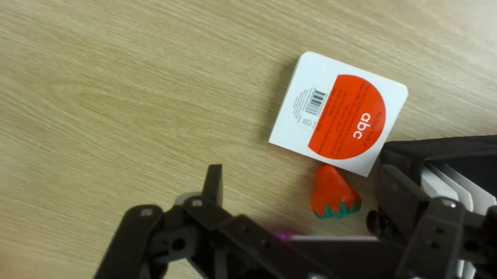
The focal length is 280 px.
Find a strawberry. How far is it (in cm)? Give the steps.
Position in the image: (334, 190)
Edge pixels: (313, 189), (360, 197)
Span in pixels = sqrt((360 - 313)**2 + (197 - 189)**2) = 48 px
Real span ~ 4.2 cm
Depth = focal length * real span / span in pixels = 280 * 4.2 / 48 = 24.5 cm
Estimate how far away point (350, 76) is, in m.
0.252
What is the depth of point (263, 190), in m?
0.291
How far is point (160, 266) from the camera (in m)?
0.110
